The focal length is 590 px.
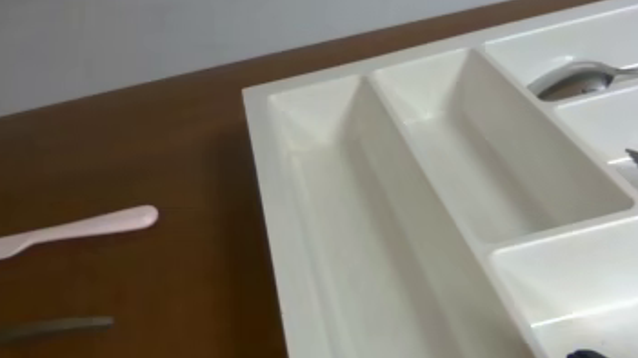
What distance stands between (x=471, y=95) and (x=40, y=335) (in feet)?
1.079

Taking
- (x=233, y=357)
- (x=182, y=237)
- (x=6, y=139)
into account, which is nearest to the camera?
(x=233, y=357)

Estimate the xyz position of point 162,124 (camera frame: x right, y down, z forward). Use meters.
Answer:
(-0.141, -0.049, 0.523)

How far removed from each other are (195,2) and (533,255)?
1.379ft

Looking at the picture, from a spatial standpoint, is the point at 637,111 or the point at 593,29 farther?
the point at 593,29

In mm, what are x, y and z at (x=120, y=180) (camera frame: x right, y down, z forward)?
(-158, 1, 459)

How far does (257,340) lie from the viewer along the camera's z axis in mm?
310

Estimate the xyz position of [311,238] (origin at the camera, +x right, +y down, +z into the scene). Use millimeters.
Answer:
(-5, 37, 368)

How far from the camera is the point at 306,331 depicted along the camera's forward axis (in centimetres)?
25.0

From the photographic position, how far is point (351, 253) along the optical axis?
35.4 centimetres

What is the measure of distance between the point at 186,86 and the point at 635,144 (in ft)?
1.285

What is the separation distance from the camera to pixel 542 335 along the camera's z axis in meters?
0.288

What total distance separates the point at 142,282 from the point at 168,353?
6.3 centimetres

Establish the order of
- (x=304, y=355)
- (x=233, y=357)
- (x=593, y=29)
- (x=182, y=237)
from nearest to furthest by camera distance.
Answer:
(x=304, y=355) < (x=233, y=357) < (x=182, y=237) < (x=593, y=29)

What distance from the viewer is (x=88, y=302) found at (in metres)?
0.354

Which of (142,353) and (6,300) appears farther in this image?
(6,300)

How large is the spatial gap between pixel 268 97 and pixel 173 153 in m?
0.106

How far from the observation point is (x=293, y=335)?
0.250 metres

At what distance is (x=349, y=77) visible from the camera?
1.410 feet

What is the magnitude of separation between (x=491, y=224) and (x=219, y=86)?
0.313 metres

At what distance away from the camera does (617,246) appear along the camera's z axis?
279 millimetres

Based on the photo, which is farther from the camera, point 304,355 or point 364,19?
point 364,19

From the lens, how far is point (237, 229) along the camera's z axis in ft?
1.269
